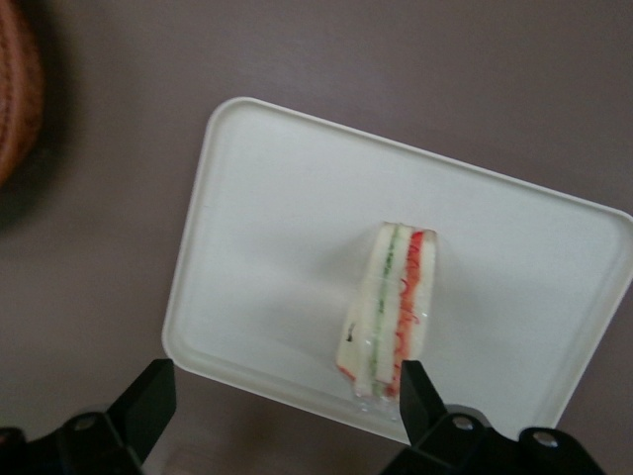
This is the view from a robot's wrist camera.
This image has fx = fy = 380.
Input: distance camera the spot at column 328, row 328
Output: 363mm
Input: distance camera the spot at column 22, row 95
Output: 290mm
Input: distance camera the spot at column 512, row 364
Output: 349mm
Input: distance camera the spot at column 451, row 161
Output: 317mm
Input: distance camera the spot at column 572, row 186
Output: 314mm
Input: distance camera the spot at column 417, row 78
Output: 311mm
